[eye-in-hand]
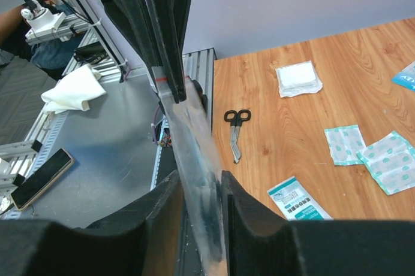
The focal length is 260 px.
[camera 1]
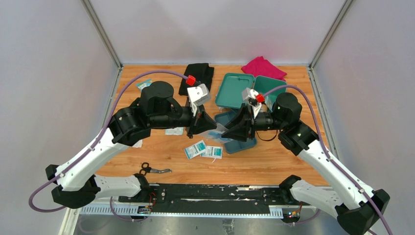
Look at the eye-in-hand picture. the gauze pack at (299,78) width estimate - 8.9 cm
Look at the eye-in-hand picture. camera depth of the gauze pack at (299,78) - 60.8 cm
